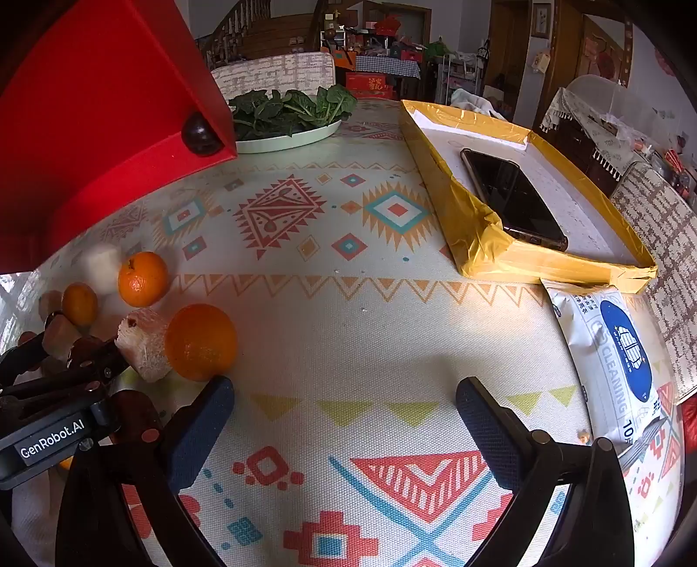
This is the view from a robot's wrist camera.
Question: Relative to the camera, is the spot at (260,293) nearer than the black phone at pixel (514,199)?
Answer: Yes

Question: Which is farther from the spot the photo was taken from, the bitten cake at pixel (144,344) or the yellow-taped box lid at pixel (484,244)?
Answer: The yellow-taped box lid

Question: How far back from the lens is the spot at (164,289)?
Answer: About 14.2 centimetres

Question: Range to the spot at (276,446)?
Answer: About 10.1 centimetres

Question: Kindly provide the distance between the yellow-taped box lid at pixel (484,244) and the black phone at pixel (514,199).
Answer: About 12.5 centimetres

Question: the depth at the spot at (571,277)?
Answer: About 13.1 centimetres

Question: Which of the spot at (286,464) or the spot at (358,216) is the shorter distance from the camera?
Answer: The spot at (286,464)

